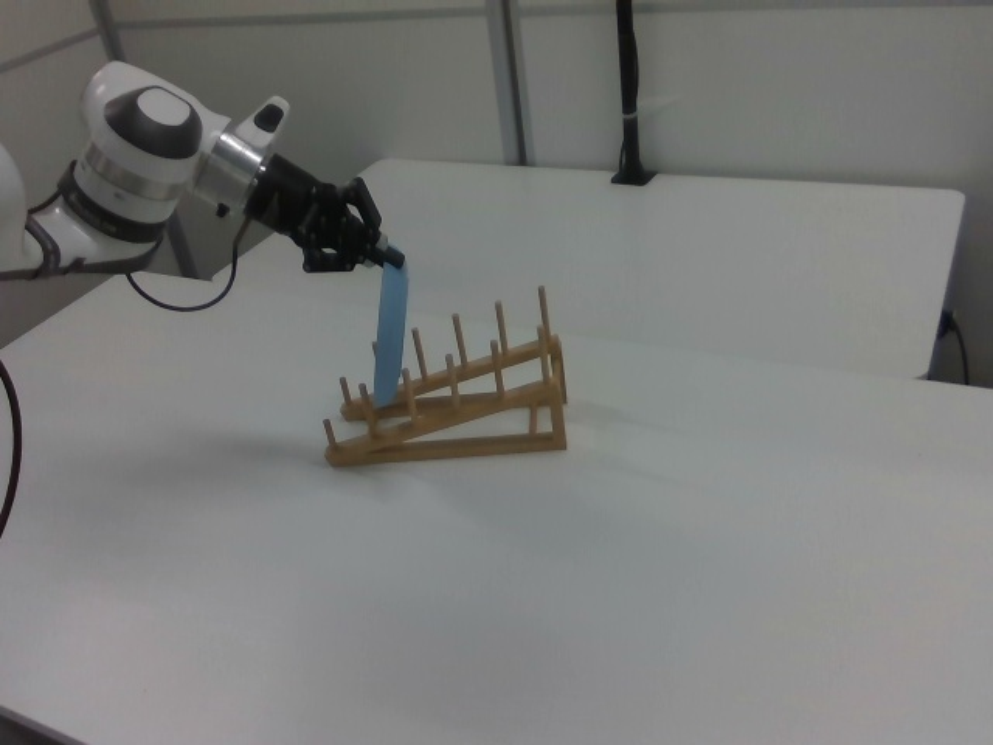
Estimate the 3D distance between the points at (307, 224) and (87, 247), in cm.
23.5
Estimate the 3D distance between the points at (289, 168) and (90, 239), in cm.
21.8
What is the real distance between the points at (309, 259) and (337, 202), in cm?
8.3
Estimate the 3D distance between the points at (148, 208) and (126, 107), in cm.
9.4
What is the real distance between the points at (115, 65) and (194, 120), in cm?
10.7
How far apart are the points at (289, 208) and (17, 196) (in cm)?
32.0
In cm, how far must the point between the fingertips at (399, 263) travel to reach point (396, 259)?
1.4
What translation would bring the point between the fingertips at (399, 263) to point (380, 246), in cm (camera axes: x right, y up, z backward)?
-1.9, 1.7, 2.0
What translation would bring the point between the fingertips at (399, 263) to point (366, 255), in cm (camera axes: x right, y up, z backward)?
-3.6, 0.7, 1.2
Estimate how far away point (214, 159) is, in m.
0.97
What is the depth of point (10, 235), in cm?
73.9
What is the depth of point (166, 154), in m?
0.88
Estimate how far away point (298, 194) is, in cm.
100.3
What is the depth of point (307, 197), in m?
1.02
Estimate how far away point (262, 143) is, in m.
0.99
